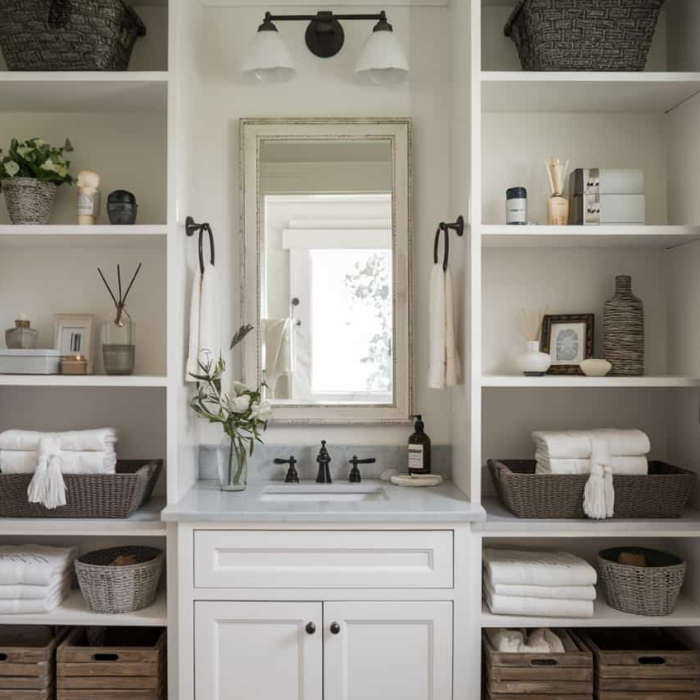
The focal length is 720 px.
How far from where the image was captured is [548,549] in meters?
2.47

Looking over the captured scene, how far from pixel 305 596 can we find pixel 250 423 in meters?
0.58

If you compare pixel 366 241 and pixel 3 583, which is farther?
pixel 366 241

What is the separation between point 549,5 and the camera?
222cm

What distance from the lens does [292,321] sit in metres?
2.52

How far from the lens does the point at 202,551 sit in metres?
2.01

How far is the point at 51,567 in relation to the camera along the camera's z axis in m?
2.11

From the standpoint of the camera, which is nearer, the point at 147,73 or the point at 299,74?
the point at 147,73

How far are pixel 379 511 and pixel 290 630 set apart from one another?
424 millimetres

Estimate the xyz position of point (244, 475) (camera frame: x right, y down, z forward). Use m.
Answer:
(-0.35, 0.41, 2.32)

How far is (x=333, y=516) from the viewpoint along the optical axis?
2000 millimetres

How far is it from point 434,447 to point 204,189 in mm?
1219

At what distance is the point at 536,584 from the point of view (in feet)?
6.96

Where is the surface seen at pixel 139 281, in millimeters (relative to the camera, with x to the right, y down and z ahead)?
(-735, -241, 2483)

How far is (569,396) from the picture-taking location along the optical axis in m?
2.52

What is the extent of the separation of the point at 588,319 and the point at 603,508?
0.67 meters

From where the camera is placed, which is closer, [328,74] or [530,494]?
[530,494]

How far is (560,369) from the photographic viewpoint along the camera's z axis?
2.42m

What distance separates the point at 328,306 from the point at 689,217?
120 centimetres

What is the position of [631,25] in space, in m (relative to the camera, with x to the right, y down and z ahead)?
(0.85, -0.99, 2.24)

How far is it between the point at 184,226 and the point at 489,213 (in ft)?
3.42
